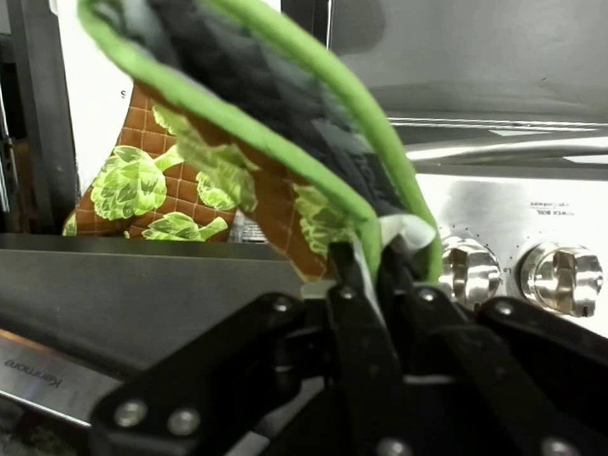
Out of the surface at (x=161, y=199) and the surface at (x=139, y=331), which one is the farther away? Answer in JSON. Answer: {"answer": "surface at (x=161, y=199)"}
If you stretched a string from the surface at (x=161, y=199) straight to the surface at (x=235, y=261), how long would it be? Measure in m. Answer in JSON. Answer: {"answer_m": 0.144}
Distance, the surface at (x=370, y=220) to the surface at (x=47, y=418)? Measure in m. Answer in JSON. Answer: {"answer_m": 0.347}
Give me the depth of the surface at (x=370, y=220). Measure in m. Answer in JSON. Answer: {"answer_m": 0.144}
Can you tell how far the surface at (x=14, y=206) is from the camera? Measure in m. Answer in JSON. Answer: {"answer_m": 0.492}
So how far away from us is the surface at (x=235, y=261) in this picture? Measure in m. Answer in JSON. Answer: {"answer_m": 0.398}
